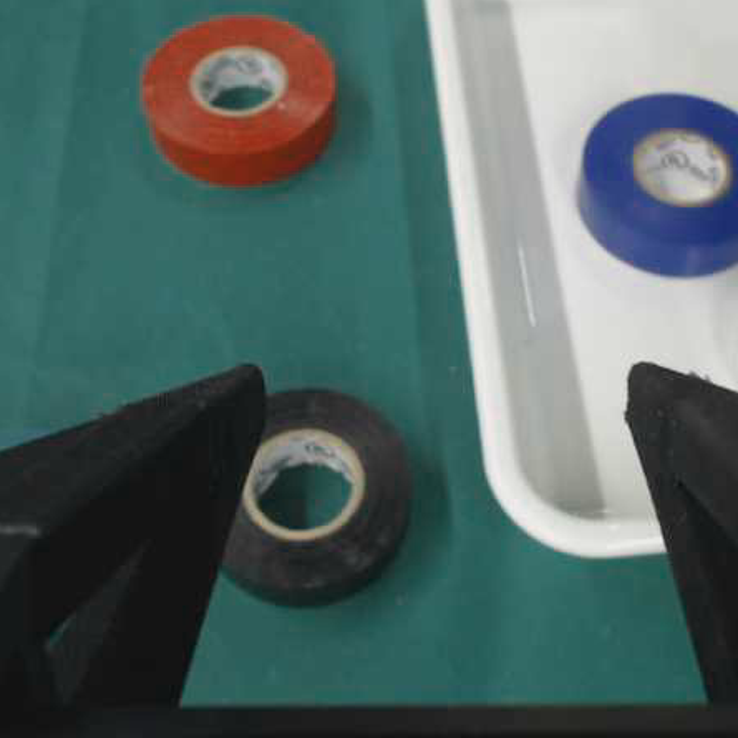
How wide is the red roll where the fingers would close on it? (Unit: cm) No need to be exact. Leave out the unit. 7
